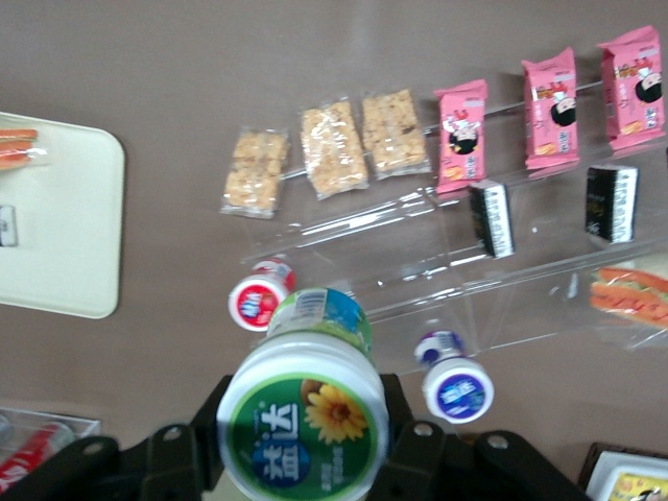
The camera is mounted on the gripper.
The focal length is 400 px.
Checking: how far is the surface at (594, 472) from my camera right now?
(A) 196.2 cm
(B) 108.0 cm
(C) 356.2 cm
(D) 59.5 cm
D
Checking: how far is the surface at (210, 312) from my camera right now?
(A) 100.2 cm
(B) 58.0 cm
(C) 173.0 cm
B
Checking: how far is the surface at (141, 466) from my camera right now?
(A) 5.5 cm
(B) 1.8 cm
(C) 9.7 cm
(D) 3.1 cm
C
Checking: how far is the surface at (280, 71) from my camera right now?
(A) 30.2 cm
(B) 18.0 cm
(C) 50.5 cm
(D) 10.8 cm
C
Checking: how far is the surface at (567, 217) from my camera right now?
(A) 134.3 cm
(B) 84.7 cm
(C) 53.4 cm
C
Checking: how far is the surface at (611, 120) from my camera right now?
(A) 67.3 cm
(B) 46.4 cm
B
